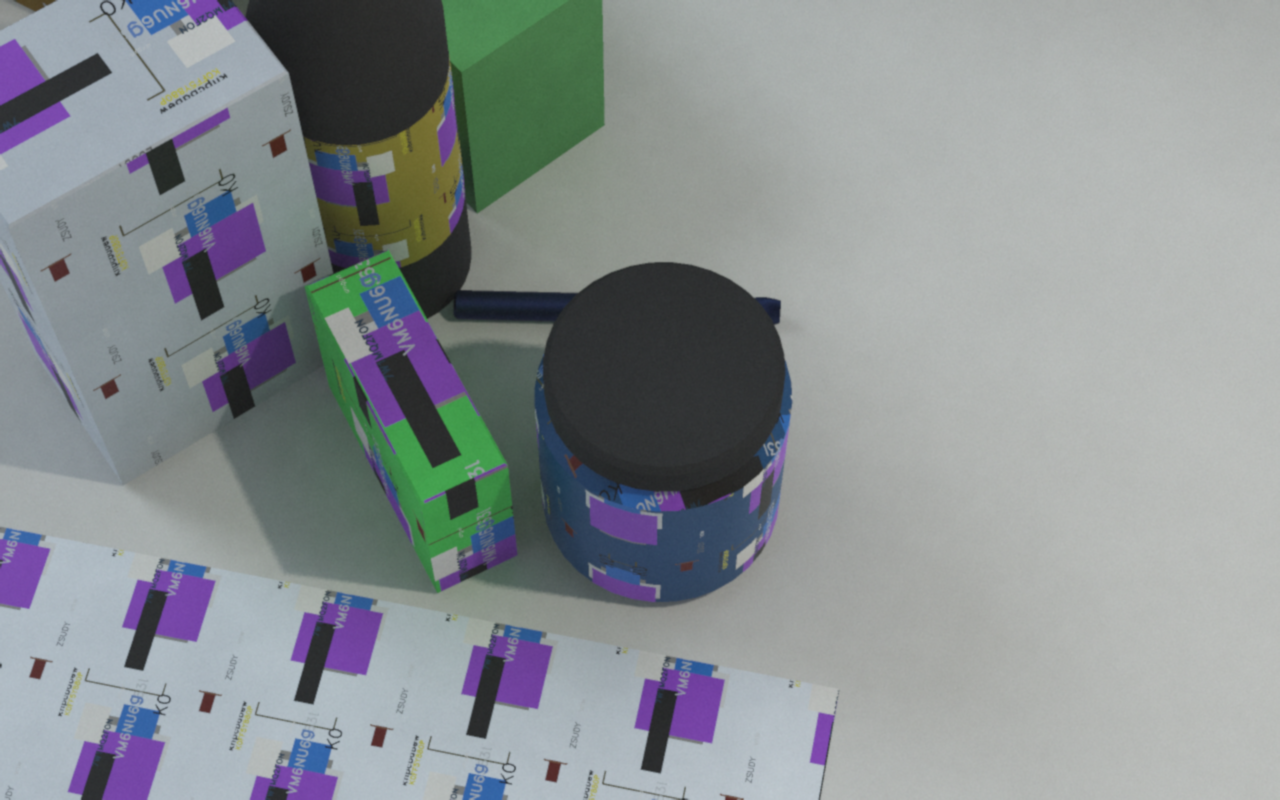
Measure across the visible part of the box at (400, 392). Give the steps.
Actual span ≈ 10.8 cm
Edges: (337, 272), (492, 566)
Span in pixels = √((492 − 337)² + (566 − 272)²) = 332 px
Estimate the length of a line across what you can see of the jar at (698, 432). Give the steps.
Actual span ≈ 7.6 cm
Edges: (537, 432), (787, 432)
Span in pixels = 787 − 537 = 250 px
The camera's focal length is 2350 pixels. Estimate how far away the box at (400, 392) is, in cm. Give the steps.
Depth = focal length × actual span ÷ span in pixels = 2350 × 10.8 ÷ 332 = 76.4 cm
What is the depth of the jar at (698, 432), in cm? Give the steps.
Depth = focal length × actual span ÷ span in pixels = 2350 × 7.6 ÷ 250 = 71.4 cm
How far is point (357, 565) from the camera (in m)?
0.775
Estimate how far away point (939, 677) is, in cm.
75.8
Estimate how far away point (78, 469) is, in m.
0.791
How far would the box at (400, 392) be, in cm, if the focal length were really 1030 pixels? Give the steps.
Depth = focal length × actual span ÷ span in pixels = 1030 × 10.8 ÷ 332 = 33.5 cm
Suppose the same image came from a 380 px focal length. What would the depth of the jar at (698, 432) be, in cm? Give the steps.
Depth = focal length × actual span ÷ span in pixels = 380 × 7.6 ÷ 250 = 11.6 cm
